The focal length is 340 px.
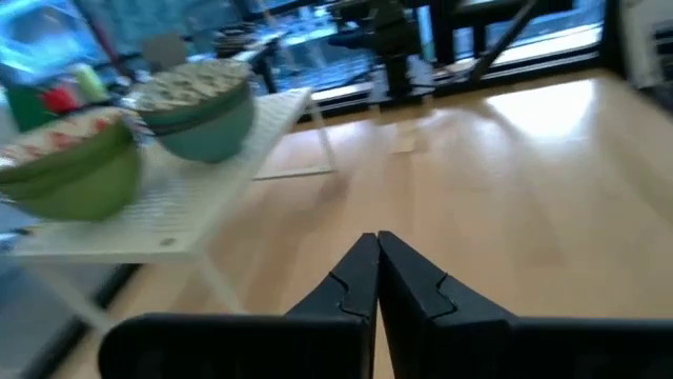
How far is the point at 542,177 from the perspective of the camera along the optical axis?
1.356 feet

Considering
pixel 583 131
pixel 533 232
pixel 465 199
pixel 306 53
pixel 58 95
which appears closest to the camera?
pixel 533 232

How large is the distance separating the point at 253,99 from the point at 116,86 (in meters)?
2.45

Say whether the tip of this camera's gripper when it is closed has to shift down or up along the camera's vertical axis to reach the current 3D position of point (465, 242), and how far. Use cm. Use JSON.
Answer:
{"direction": "down", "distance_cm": 3.4}

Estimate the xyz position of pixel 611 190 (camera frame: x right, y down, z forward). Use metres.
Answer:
(0.295, -0.004, 0.366)

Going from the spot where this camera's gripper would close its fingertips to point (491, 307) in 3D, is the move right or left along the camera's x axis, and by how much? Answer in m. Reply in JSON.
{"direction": "right", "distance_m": 0.017}

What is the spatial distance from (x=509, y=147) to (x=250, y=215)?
15.45 inches

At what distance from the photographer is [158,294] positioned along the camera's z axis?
1.408 ft

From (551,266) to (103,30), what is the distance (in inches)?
164.10

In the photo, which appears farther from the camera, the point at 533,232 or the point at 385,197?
the point at 385,197

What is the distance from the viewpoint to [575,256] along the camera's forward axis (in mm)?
312

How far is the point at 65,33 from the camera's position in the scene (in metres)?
3.22

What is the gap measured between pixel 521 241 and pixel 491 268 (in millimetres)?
48

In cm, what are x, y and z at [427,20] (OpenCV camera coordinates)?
(26.8, -52.6, 103.2)

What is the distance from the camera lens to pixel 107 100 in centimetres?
213.0

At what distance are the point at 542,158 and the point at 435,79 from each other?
326mm

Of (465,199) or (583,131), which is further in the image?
(583,131)

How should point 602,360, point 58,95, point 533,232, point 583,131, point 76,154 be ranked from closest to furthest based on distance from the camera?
1. point 602,360
2. point 76,154
3. point 533,232
4. point 583,131
5. point 58,95

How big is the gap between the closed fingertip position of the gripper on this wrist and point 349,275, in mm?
34

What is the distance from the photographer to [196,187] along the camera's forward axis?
332 millimetres

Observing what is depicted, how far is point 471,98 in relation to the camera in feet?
2.09

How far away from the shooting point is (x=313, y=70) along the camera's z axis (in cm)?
315.8

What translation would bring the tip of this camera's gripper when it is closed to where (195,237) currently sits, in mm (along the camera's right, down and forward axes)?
(-121, 15, 151)

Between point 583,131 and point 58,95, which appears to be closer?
point 583,131

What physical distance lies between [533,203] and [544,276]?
0.342ft

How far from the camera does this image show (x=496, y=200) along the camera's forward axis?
40.2cm

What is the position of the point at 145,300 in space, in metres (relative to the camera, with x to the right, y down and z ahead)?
(-0.245, 0.135, 0.426)
